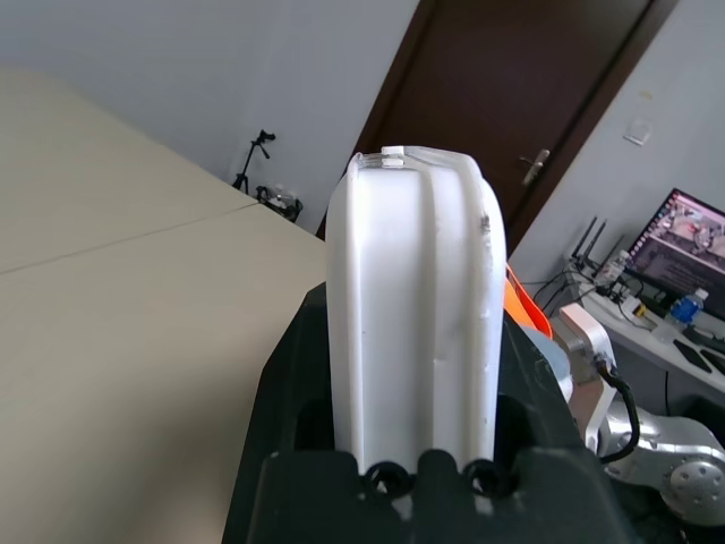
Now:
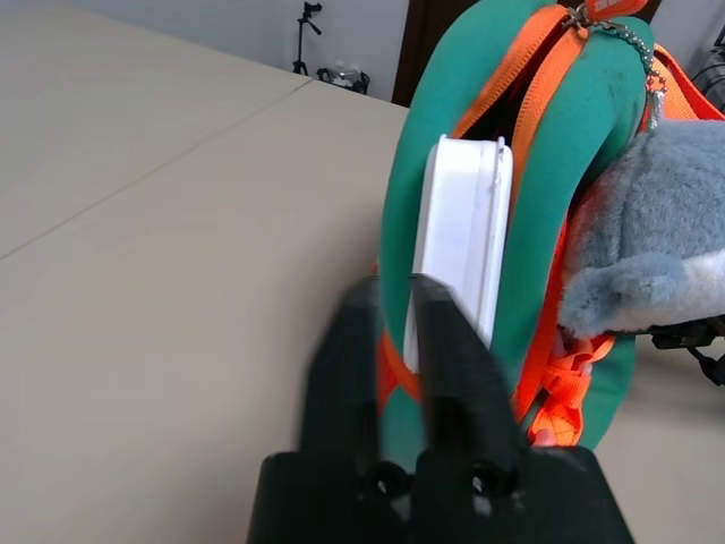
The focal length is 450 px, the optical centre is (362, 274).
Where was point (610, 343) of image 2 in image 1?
hidden
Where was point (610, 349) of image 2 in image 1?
hidden
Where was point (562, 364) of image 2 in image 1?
hidden
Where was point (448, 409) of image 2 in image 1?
on the gripper
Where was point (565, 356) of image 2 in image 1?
hidden
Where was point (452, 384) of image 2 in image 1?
on the gripper
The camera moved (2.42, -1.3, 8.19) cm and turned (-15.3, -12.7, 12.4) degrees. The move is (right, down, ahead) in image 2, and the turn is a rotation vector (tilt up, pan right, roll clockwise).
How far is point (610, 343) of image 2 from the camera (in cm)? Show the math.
Match in image 1: hidden, so can't triangulate
Estimated depth ≈ 25.2 cm
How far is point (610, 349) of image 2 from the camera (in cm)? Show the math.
Match in image 1: hidden, so can't triangulate
Estimated depth ≈ 25.5 cm
